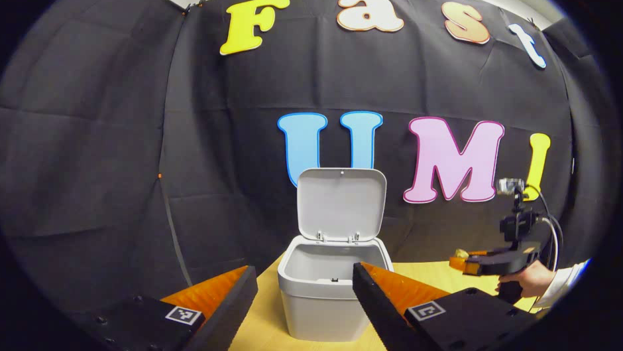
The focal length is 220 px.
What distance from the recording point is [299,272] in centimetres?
51.2

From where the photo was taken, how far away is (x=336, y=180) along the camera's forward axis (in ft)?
1.511

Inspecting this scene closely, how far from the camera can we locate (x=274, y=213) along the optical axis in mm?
795

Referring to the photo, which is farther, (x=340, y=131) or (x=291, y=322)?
(x=340, y=131)

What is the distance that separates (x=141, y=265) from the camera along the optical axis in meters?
0.519

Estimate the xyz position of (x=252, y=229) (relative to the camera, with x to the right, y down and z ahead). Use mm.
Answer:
(-243, 262, 840)

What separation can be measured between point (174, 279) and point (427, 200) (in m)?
1.041

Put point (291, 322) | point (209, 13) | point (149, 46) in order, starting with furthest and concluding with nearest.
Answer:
point (209, 13), point (149, 46), point (291, 322)

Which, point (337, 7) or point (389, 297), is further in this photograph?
point (337, 7)

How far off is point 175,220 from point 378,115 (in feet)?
2.822

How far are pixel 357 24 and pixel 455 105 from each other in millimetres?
456

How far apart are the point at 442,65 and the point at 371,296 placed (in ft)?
2.496

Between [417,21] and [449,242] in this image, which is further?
[449,242]

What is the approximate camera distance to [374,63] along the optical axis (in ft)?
1.879

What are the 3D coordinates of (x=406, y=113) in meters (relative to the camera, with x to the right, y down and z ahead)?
(0.303, -0.215, 0.594)

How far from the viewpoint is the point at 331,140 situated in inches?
25.91

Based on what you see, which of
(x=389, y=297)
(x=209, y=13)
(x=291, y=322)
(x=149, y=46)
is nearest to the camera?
(x=389, y=297)

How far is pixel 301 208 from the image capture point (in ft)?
1.617

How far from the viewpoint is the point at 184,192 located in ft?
2.329

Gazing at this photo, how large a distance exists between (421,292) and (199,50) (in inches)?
39.08

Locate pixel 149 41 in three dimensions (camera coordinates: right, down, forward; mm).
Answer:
(-622, -571, 468)

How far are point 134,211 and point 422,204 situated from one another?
38.87 inches

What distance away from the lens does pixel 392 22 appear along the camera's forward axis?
51.7 cm
